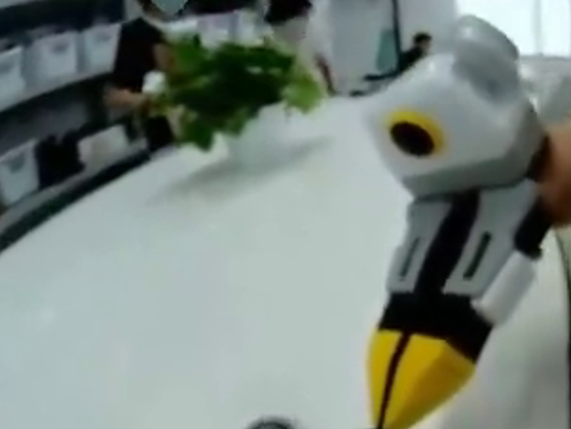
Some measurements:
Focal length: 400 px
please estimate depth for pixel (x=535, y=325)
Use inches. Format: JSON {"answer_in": 10.2}
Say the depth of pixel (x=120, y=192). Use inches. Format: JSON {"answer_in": 40.4}
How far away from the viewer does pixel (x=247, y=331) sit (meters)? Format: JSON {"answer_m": 0.344}
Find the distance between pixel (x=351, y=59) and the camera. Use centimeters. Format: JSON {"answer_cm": 485.1}
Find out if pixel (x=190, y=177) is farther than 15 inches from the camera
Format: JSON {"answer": true}
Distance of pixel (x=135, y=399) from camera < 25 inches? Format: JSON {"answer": true}
